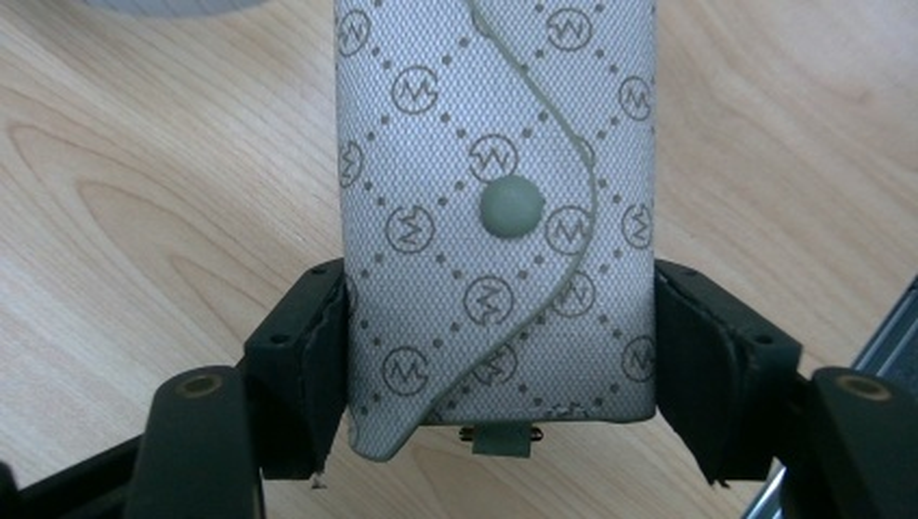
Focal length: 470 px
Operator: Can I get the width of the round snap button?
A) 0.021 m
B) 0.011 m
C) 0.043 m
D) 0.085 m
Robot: B
